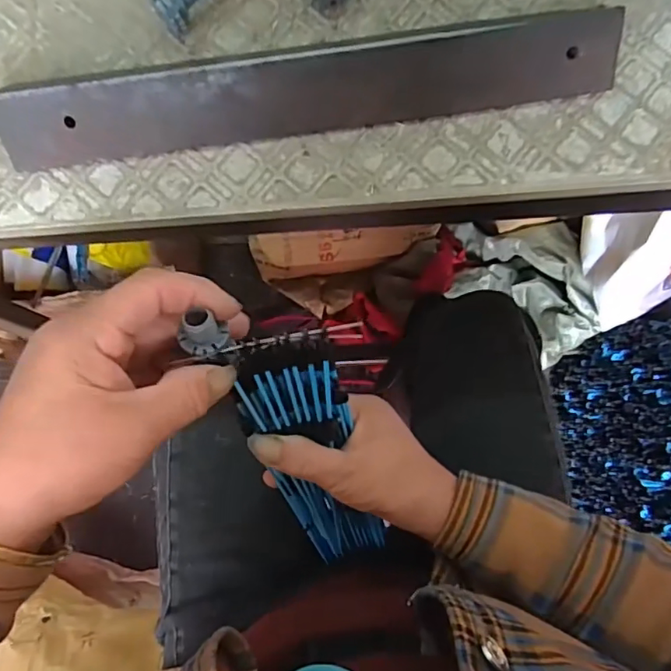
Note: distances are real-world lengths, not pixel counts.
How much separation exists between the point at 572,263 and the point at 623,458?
12.17 inches

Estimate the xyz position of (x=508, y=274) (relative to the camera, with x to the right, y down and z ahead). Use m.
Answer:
(0.297, -0.091, 0.936)

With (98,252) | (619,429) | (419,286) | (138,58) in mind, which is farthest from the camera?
(419,286)

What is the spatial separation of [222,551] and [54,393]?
26.0 cm

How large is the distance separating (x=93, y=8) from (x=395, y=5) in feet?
0.538

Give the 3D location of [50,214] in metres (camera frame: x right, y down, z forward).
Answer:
(-0.152, -0.060, 0.298)

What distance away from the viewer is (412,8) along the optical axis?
0.319 meters

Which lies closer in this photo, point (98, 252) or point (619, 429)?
point (619, 429)

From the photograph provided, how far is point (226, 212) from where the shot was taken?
29.8 cm

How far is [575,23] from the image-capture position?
28.9cm

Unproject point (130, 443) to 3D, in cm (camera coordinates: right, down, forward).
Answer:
(-8.4, 4.6, 21.1)

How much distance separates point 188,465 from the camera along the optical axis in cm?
43.4

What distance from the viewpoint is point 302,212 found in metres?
0.299

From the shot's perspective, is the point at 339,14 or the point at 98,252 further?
the point at 98,252

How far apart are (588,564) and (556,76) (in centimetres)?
25.9

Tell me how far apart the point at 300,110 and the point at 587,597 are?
302 mm

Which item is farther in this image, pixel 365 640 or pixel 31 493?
pixel 365 640

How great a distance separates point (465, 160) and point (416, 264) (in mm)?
706

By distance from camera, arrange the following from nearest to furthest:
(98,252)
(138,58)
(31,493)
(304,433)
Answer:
(31,493) → (304,433) → (138,58) → (98,252)

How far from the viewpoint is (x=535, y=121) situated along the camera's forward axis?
0.305 meters

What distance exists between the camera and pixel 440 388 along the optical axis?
514 mm

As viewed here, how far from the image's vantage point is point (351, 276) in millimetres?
1058

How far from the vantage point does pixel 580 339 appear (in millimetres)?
860
